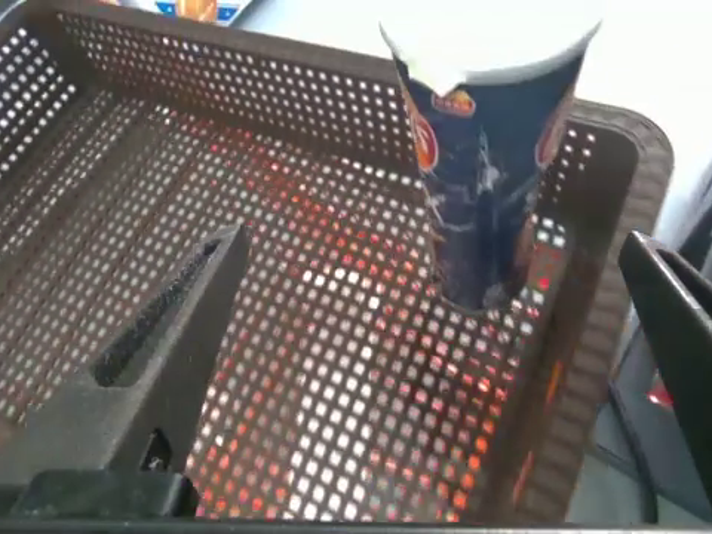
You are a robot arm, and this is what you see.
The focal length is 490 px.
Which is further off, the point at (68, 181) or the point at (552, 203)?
The point at (68, 181), it's more distant.
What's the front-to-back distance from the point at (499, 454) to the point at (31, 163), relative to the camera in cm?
Roughly 19.7 centimeters farther from the camera.
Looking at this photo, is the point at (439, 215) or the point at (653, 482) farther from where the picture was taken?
My answer is the point at (653, 482).
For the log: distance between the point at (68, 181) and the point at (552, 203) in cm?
I'd say 40.8 centimeters.
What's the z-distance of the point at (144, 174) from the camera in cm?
Depth: 43.5 centimeters.
